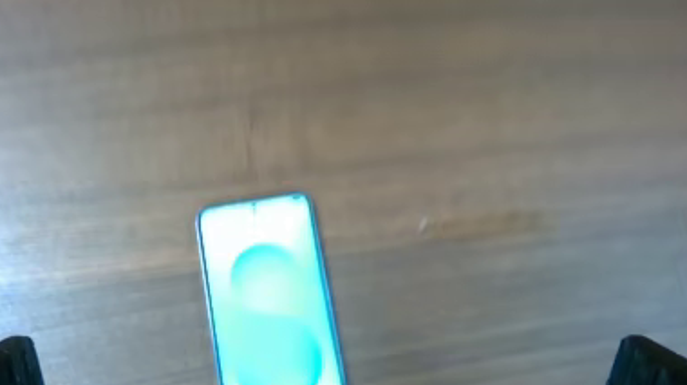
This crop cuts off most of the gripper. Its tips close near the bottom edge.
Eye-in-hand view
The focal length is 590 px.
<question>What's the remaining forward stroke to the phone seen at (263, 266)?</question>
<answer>21.7 cm</answer>
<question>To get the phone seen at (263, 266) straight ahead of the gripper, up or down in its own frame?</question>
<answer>down</answer>
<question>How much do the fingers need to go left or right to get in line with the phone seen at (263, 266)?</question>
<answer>left by 4.0 cm</answer>
